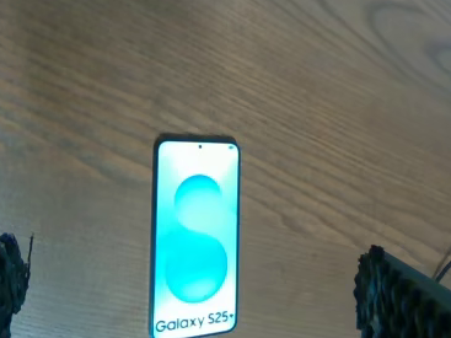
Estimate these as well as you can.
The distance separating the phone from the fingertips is twenty-three centimetres.
